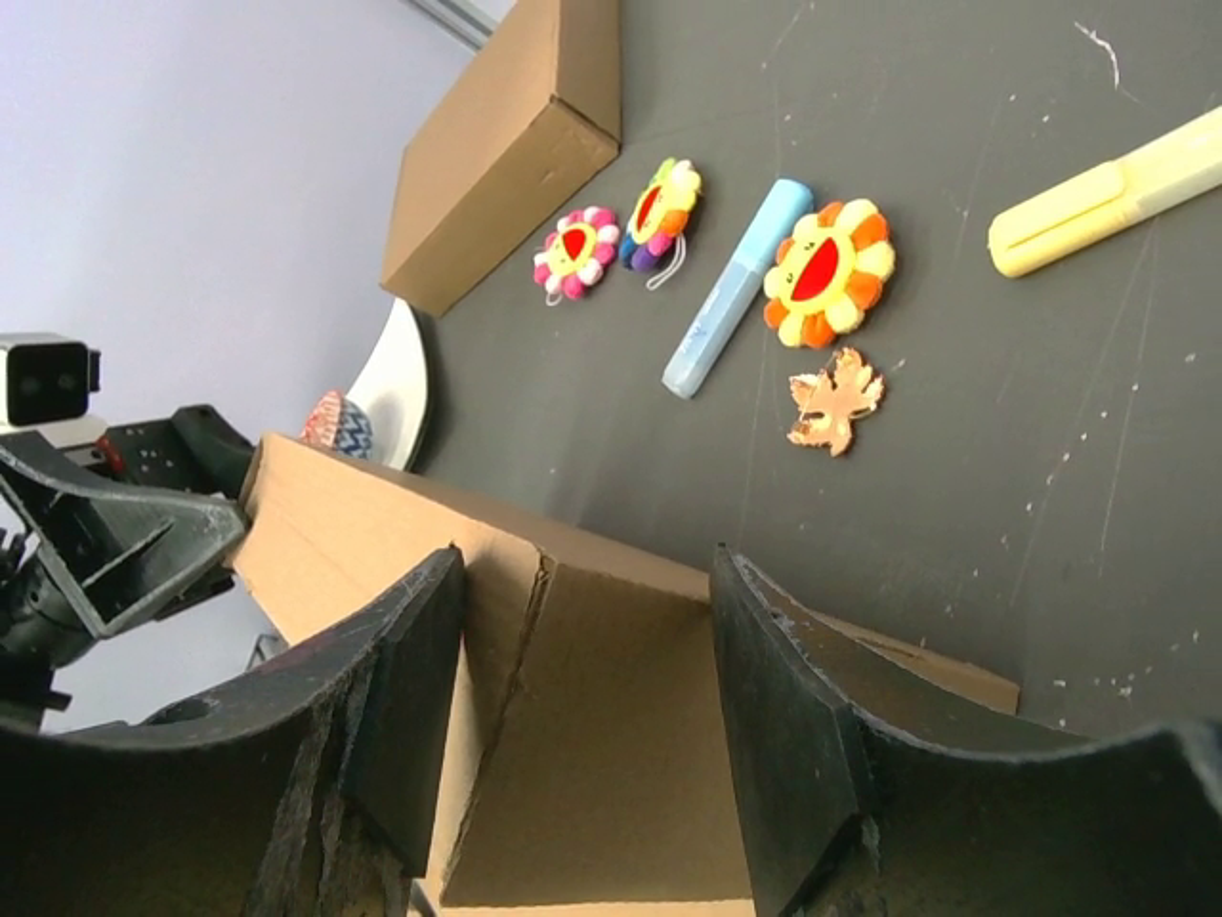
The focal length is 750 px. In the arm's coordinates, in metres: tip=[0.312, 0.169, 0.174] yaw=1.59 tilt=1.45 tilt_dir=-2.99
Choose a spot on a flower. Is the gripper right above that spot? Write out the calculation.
Flower: at (829, 276)
Going straight down, the gripper lands at: (592, 566)
Offset right in the picture ≈ -0.007 m, after correcting for the viewing angle (in raw pixels, the point is right of the landing spot)
Offset up in the picture ≈ 0.171 m
Picture right, in the arm's axes = (cos(yaw), sin(yaw)) = (cos(1.59), sin(1.59)) = (-0.019, 1.000)
Picture up, in the arm's axes = (-sin(yaw), cos(yaw)) = (-1.000, -0.019)
Move = offset right × picture right + offset up × picture up = -0.007 × (-0.019, 1.000) + 0.171 × (-1.000, -0.019) = (-0.171, -0.010) m
Goal = tip + move = (0.312, 0.169) + (-0.171, -0.010) = (0.141, 0.159) m
Distance to move = √((-0.171)² + (-0.010)²) = 0.171 m
Lined up (within 0.02 m)? 0.171 ≥ 0.02, so no
